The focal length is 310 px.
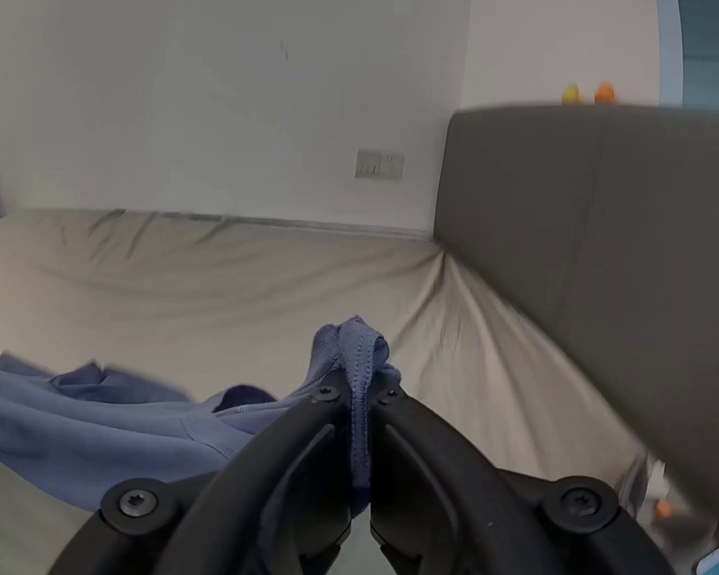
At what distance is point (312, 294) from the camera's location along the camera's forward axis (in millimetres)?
681

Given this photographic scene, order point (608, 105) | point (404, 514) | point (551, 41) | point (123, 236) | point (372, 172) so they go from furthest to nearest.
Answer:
point (372, 172), point (123, 236), point (551, 41), point (608, 105), point (404, 514)

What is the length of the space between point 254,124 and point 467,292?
89.7 centimetres

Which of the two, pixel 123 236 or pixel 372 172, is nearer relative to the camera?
pixel 123 236

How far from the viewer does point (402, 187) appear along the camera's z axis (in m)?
1.14

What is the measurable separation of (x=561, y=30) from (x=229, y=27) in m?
1.06

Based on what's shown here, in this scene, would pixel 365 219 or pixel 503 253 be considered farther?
pixel 365 219

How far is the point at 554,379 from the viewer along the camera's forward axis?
18.43 inches

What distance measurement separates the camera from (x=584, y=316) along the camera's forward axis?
46.6 cm

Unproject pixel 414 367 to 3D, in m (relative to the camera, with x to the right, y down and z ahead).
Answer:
(0.088, 0.133, 0.496)

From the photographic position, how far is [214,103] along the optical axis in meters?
0.90

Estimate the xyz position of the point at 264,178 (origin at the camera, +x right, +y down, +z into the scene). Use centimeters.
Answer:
(-35.2, -39.4, 105.5)

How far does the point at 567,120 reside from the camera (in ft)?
1.53

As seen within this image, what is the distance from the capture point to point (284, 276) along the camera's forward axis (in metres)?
0.74

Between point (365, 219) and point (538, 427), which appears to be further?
point (365, 219)

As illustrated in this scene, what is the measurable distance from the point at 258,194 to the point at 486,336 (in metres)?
0.91

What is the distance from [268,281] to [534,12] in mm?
1014

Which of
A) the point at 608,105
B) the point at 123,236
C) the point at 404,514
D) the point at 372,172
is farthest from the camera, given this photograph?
the point at 372,172

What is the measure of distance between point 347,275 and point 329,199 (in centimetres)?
45.3

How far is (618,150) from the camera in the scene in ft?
1.18

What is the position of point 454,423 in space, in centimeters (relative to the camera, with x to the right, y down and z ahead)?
(12.8, 18.9, 39.3)

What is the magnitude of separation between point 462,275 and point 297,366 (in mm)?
574

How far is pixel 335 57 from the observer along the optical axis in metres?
0.88
